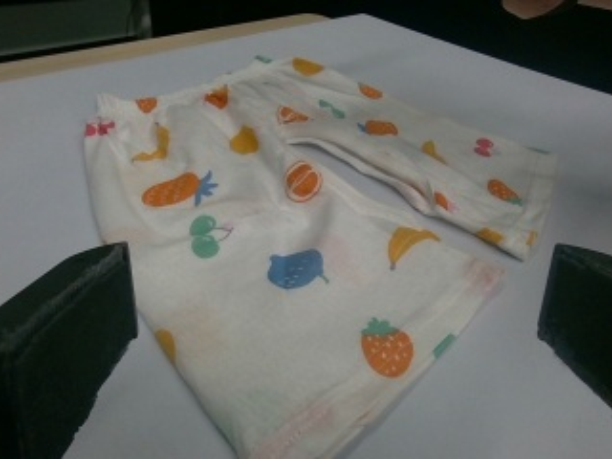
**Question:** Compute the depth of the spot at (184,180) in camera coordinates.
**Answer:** 25.2 centimeters.

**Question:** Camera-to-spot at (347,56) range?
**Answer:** I'd estimate 47.4 centimeters.

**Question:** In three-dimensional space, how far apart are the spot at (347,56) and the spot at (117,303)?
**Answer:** I'd say 45.8 centimeters.

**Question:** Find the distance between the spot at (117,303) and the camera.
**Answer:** The spot at (117,303) sits about 7.6 centimeters away.

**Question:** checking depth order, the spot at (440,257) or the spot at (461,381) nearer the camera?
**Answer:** Should be the spot at (461,381).

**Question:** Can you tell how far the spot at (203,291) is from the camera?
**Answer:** Looks like 19.3 centimeters.

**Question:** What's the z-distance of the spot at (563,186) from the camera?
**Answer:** It's 31.5 centimeters away.

